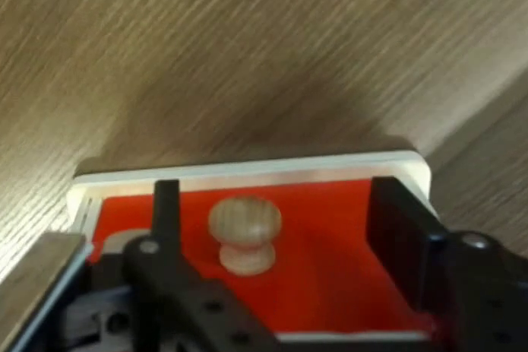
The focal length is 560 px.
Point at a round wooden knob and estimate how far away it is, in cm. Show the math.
Location: (244, 216)
Endpoints: (208, 222), (281, 222)
Apparent span = 281 - 208 = 73 px
True span: about 2.4 cm
Depth = focal length * true span / apparent span = 560 * 2.4 / 73 = 18.4 cm
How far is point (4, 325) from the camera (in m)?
0.09
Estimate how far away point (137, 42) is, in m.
0.20
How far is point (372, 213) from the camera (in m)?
0.16
